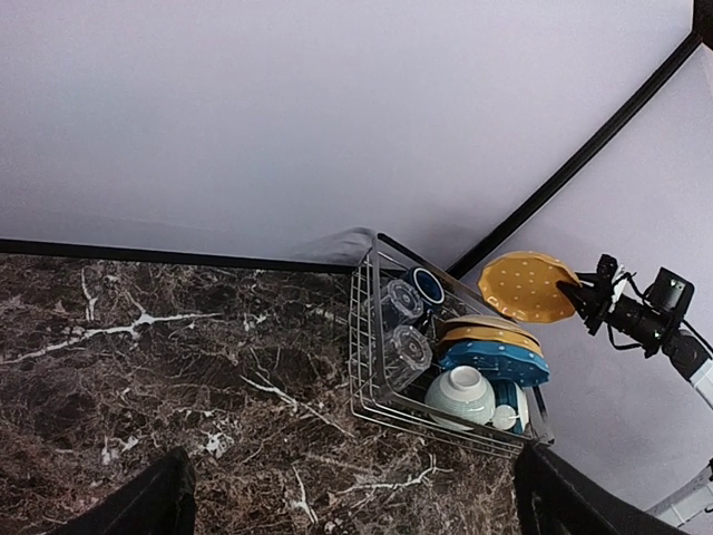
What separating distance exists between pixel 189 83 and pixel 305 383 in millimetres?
383

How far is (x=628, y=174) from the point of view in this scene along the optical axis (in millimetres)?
703

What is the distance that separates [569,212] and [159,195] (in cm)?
86.4

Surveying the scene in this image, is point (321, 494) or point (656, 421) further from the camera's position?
point (656, 421)

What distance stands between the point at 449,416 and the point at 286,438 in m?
0.225

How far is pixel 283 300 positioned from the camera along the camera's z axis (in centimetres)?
56.2

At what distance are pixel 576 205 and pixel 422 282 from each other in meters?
0.494

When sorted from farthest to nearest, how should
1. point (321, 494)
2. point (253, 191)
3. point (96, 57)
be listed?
point (253, 191)
point (321, 494)
point (96, 57)

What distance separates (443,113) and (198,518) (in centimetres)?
58.3

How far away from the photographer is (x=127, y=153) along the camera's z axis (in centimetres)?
35.1

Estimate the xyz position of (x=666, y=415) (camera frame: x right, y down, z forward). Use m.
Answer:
(0.710, 0.324, 0.597)

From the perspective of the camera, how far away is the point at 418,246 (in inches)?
32.37

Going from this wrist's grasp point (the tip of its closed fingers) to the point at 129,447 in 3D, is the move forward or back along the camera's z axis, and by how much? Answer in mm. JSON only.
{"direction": "forward", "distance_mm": 206}

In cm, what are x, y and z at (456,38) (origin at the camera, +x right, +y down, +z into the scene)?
(13.5, -28.5, 40.2)

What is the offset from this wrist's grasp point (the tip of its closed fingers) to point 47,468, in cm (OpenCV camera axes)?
(-26.6, 12.2, 13.9)

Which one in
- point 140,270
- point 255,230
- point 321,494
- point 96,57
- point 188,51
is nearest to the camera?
point 96,57

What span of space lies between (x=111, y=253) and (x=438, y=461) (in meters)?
0.552

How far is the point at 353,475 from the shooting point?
0.432 metres

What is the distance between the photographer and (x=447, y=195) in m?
0.699

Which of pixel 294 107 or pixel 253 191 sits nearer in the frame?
pixel 294 107

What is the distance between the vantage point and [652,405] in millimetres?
627

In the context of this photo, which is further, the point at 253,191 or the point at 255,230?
the point at 255,230

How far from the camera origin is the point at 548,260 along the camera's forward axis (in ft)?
1.843

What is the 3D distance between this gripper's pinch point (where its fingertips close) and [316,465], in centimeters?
36.9

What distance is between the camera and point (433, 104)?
487mm

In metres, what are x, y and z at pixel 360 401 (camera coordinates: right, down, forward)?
(0.019, 0.188, 0.521)

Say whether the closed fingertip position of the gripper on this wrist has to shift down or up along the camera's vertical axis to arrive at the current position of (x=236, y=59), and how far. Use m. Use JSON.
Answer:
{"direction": "up", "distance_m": 0.258}
